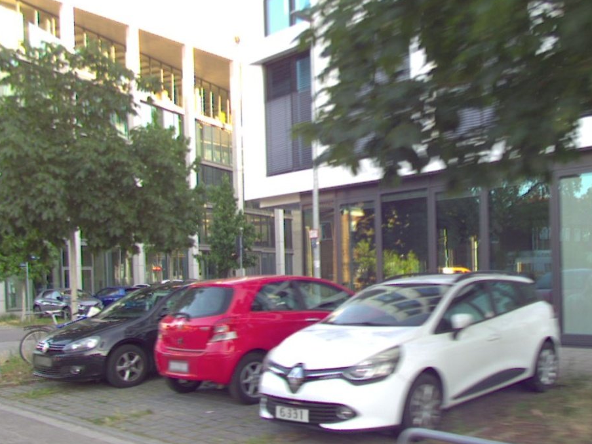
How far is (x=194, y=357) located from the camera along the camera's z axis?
779 cm

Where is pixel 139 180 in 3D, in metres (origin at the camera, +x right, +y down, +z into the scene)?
(-2.72, -0.70, 11.94)

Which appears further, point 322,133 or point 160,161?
point 160,161

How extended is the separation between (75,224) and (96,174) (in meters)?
1.25

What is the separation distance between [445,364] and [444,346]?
158 mm

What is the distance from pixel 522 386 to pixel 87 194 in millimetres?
8144

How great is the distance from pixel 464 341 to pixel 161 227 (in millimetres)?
7301

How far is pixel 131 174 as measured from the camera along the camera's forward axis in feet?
38.6

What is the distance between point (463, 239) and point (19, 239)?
1317 cm

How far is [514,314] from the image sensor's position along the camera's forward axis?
7069 millimetres

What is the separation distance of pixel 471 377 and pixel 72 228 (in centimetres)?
833

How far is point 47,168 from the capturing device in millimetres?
11616

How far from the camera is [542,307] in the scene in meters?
7.57

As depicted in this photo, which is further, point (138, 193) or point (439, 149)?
point (138, 193)

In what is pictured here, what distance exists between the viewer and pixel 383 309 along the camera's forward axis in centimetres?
716

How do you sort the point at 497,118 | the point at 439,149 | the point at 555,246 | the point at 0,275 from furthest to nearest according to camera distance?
the point at 0,275 → the point at 555,246 → the point at 439,149 → the point at 497,118

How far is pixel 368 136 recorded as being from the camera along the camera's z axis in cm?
500

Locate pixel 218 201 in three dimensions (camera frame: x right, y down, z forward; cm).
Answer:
(-456, -113, 4013)

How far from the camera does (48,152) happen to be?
38.6 ft

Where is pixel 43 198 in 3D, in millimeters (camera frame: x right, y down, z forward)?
(-3962, -344, 10814)

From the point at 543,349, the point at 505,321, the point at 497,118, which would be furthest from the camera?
the point at 543,349

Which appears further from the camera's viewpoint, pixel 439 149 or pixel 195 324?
pixel 195 324

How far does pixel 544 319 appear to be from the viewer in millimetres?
7433
